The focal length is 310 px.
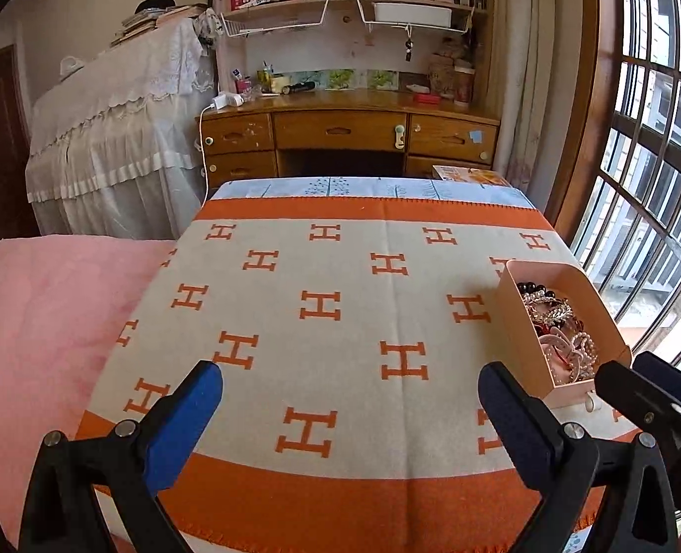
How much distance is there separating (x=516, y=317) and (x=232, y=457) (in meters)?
0.306

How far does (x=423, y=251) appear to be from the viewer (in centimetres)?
41.5

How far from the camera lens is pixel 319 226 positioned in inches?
18.55

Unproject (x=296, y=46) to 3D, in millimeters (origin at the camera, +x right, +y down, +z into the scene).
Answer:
(-230, -1160, 1211)

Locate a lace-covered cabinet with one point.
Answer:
[115,139]

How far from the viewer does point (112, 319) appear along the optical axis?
19.80 inches

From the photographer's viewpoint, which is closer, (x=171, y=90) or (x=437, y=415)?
(x=437, y=415)

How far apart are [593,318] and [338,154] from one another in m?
1.063

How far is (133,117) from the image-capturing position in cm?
96.8

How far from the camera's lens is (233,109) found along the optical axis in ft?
3.364

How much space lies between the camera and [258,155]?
1.108 meters

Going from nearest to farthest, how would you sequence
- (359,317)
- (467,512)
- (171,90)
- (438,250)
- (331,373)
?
(467,512)
(331,373)
(359,317)
(438,250)
(171,90)

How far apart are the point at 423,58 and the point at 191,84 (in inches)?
42.86

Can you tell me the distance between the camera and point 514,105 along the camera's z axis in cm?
81.8

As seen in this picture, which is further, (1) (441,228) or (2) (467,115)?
(2) (467,115)

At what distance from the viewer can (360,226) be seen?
465 mm

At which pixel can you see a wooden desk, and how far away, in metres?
(348, 135), 1.025 metres

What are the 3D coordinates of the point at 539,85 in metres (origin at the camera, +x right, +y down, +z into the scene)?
(0.665, -0.649, 0.716)

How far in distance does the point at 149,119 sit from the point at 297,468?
1.338m
